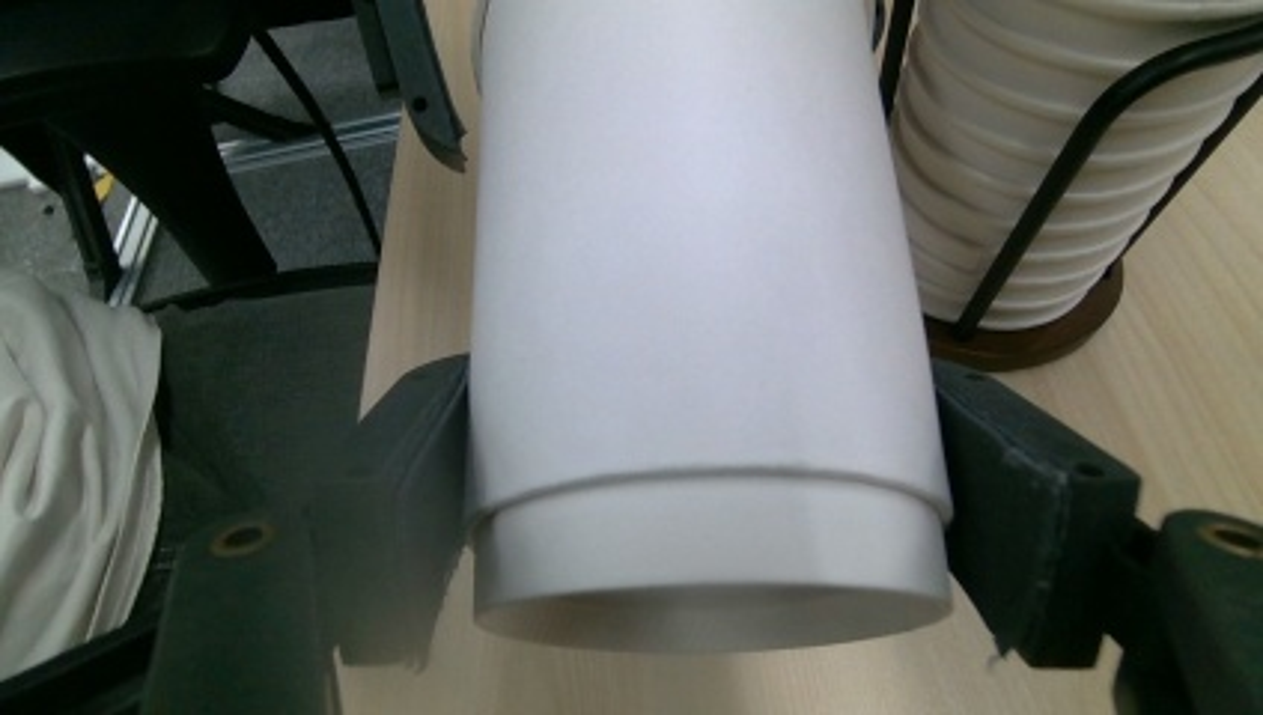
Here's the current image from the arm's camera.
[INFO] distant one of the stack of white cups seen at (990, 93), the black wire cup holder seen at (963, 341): black wire cup holder
